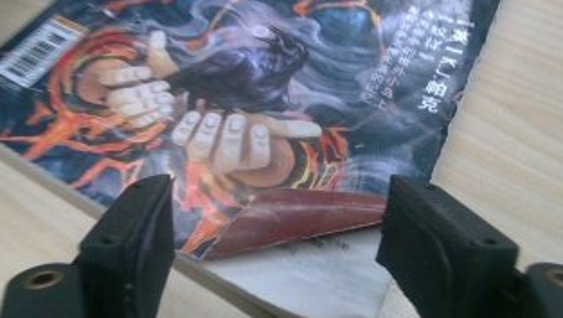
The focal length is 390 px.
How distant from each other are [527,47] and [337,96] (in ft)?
0.342

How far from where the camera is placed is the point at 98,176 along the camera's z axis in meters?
0.134

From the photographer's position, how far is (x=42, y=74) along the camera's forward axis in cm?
15.6

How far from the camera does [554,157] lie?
168 millimetres

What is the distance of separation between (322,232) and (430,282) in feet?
0.169

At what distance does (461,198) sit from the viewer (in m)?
0.154

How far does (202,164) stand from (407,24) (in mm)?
115

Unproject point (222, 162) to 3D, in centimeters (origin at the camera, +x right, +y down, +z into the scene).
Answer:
(-2.2, 0.1, 14.1)

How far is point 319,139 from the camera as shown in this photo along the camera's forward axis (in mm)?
150

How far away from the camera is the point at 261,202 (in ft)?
0.437

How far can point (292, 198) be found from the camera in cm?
13.4

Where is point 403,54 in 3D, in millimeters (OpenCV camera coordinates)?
(52, -45, 175)

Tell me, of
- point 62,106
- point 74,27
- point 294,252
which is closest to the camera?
point 294,252

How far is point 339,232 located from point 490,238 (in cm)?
6.3

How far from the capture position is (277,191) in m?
0.137

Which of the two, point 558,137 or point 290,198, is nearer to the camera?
point 290,198

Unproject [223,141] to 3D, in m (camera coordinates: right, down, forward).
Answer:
(-0.022, -0.007, 0.146)

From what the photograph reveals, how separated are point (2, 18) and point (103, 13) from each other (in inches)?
2.23

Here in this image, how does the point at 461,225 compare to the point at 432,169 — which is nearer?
the point at 461,225

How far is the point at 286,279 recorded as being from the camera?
0.122 m

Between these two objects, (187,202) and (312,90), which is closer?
(187,202)

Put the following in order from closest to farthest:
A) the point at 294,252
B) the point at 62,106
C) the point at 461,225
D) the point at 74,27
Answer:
1. the point at 461,225
2. the point at 294,252
3. the point at 62,106
4. the point at 74,27

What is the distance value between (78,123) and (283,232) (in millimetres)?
90
